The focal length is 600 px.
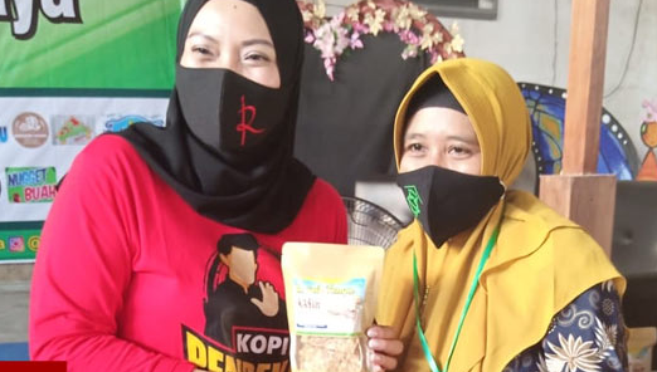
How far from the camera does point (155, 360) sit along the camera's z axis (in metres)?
0.94

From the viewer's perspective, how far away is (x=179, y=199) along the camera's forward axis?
3.39ft

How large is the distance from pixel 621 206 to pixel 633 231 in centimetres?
15

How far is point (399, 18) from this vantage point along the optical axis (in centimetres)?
323

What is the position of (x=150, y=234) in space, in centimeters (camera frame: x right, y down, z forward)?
(-29, 8, 99)

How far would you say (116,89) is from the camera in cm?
355

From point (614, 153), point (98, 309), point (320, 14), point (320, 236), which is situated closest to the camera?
point (98, 309)

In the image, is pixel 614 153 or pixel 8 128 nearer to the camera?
pixel 8 128

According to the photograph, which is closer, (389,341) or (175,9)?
(389,341)

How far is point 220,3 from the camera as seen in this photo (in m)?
1.03

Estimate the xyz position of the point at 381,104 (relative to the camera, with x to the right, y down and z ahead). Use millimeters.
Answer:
(291, -439, 3246)

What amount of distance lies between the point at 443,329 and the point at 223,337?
0.39 metres

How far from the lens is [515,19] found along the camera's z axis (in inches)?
153

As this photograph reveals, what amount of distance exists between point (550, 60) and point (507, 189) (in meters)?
3.15

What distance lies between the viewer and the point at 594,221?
193cm

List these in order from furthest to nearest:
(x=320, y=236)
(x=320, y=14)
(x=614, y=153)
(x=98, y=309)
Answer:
(x=614, y=153) → (x=320, y=14) → (x=320, y=236) → (x=98, y=309)

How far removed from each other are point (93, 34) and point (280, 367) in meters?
2.98

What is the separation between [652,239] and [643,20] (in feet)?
5.85

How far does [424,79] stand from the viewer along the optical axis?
43.4 inches

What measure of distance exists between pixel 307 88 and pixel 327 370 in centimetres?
248

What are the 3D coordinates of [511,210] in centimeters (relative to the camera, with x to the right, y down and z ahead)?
(34, 5, 110)

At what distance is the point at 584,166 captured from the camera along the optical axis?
6.28ft
